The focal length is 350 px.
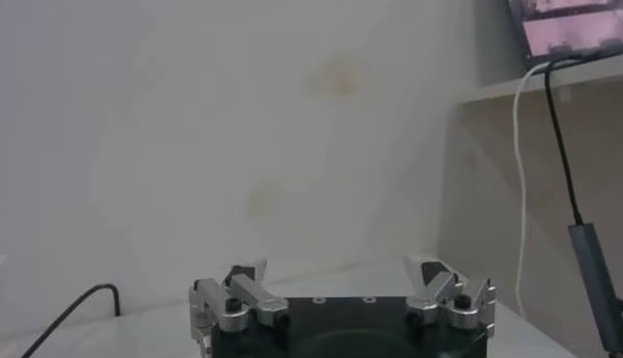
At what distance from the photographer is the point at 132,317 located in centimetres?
53.6

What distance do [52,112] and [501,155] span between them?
70.8 cm

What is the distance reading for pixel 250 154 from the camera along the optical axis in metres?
0.543

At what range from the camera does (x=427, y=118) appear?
569 millimetres

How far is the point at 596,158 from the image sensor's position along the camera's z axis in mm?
584

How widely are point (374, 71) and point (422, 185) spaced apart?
20.4cm

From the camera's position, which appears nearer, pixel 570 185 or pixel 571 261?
pixel 570 185

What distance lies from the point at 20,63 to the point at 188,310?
0.425 m

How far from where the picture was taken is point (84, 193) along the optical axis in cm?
52.8

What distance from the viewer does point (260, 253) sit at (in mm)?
564

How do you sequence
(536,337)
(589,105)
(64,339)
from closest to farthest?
(536,337) < (64,339) < (589,105)

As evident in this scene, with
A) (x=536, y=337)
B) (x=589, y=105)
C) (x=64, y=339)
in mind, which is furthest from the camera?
(x=589, y=105)

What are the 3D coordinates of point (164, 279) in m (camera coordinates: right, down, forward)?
(-0.232, 0.160, 0.551)

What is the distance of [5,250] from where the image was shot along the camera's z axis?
0.523 metres

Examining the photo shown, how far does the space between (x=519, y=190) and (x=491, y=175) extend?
58mm

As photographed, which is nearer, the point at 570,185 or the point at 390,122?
the point at 570,185

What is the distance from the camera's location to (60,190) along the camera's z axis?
52.4 centimetres

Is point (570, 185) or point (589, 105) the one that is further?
point (589, 105)

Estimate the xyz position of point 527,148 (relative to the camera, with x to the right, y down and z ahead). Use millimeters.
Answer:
(372, -52, 585)

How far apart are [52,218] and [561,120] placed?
2.728 feet

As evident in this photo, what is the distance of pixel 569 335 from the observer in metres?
0.626

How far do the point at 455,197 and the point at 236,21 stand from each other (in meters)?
0.451

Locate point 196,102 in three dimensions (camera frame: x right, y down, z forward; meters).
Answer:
(-0.171, -0.114, 0.525)
